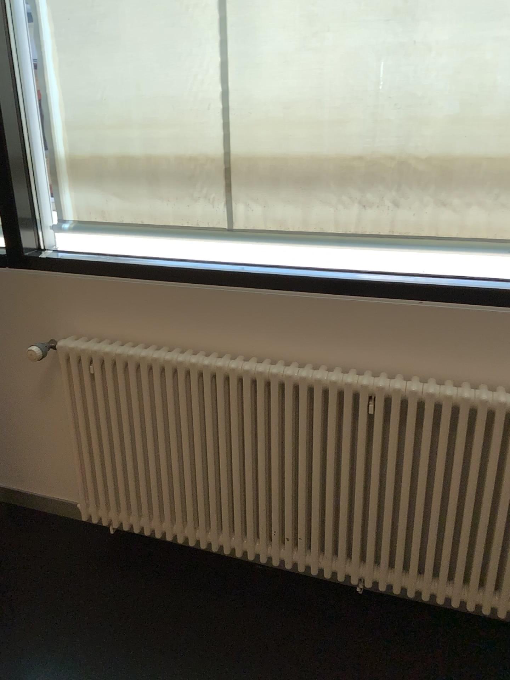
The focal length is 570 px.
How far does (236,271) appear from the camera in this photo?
1.80 metres

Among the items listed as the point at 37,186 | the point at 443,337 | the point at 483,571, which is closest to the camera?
the point at 443,337

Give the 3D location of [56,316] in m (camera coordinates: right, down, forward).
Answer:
(-0.74, -0.06, 2.12)

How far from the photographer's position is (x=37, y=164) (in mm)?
1981

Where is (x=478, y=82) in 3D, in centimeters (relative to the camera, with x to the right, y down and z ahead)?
(61, -68, 155)

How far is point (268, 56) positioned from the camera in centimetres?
176

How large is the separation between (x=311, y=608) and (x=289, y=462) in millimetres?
528

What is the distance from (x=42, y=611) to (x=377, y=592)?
114 centimetres

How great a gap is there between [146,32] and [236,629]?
1972 millimetres

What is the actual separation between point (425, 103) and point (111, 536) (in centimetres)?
192

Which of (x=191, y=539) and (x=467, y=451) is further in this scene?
(x=191, y=539)

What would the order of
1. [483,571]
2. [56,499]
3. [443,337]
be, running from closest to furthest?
[443,337], [483,571], [56,499]

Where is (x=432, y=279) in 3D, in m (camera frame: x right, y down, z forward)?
(0.52, -0.16, 1.66)

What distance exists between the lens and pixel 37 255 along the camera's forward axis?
6.77ft

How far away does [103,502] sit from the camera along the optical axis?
7.30ft

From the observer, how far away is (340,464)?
1.77m

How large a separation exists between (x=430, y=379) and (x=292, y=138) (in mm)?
867

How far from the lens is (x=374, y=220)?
180 cm

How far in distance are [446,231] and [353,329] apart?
1.36ft

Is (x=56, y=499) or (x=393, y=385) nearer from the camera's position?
(x=393, y=385)

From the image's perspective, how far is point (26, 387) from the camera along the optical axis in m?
2.30

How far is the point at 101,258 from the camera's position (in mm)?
1996

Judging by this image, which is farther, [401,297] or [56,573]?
[56,573]
